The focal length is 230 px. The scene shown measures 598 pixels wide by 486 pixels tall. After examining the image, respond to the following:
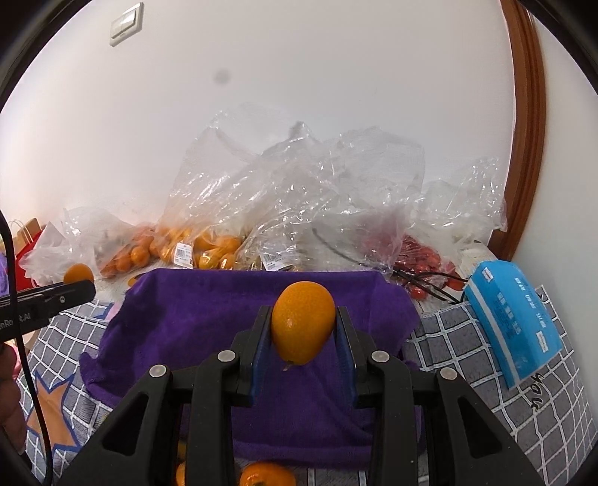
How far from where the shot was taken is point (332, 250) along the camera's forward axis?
0.949 feet

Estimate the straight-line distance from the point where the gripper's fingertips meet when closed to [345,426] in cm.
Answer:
12.1

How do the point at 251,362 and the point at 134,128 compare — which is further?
the point at 134,128

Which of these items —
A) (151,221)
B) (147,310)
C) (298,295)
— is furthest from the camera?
(151,221)

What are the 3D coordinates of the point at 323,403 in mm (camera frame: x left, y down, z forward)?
(-18, 136, 178)

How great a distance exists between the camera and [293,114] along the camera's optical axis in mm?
313

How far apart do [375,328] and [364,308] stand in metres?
0.036

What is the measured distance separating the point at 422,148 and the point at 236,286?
371 millimetres

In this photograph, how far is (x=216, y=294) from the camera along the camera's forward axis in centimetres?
28.9

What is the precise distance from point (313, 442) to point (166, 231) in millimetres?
379

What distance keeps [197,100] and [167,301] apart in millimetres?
323

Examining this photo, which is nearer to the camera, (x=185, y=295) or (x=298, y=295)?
(x=298, y=295)

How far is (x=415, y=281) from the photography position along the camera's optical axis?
281 mm

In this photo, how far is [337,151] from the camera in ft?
0.548

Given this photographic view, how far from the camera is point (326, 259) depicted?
0.969 ft

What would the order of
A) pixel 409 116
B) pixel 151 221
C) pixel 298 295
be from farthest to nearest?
pixel 151 221 > pixel 409 116 > pixel 298 295

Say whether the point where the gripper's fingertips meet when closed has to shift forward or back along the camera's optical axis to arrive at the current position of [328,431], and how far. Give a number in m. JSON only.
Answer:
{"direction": "forward", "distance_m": 0.027}

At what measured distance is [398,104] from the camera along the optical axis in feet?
0.955

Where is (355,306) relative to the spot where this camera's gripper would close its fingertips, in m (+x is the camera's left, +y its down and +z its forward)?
(-0.061, 0.026, 0.138)

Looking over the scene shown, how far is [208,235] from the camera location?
346 mm

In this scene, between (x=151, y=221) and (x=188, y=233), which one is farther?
(x=151, y=221)

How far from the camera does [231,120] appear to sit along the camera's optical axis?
0.317 metres

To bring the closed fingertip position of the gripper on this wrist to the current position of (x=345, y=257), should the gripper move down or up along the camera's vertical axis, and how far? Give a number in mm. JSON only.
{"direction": "up", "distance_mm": 32}

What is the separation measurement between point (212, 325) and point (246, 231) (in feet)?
0.517

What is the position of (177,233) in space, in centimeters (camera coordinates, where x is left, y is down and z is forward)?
(21.4, -3.6, 35.1)

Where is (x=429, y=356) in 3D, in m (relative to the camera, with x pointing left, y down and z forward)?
(-0.138, 0.112, 0.208)

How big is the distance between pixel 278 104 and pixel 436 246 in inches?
12.97
